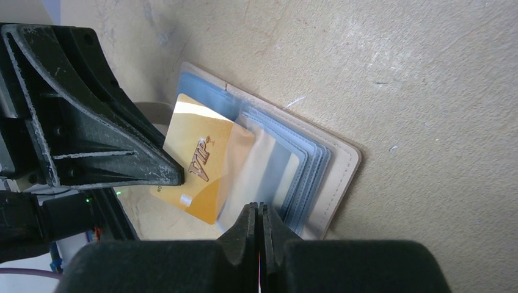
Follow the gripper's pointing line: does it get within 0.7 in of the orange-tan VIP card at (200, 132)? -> no
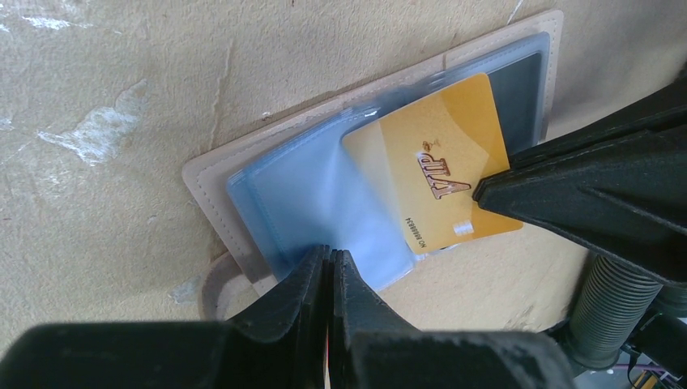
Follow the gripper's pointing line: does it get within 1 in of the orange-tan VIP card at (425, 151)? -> no
